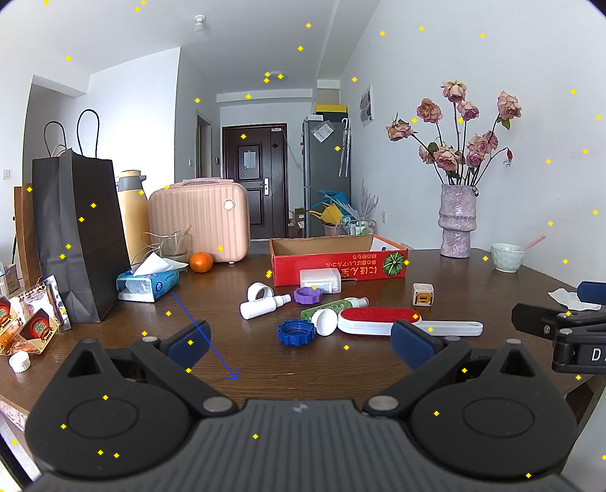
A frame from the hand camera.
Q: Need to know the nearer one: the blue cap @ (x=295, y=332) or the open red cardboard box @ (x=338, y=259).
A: That would be the blue cap.
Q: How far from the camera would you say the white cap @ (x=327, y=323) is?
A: Roughly 41.8 centimetres.
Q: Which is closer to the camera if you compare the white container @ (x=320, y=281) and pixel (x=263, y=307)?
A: Pixel (x=263, y=307) is closest.
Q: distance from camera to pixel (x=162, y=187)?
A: The camera is 273.2 centimetres from pixel (x=162, y=187).
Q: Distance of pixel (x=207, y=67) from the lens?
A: Somewhere near 307.7 centimetres.
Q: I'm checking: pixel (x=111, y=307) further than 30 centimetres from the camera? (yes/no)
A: yes
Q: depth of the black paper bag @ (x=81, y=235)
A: It's about 39.4 centimetres away.
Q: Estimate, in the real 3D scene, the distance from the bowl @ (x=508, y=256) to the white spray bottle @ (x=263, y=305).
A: Looks like 66.4 centimetres.
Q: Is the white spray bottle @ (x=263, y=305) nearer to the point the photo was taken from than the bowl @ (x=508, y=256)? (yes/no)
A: yes
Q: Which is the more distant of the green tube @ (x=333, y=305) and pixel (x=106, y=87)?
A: The more distant is pixel (x=106, y=87).
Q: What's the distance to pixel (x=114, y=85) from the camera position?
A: Depth: 239.4 centimetres.
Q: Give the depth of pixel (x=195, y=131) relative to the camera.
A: About 334.6 centimetres.
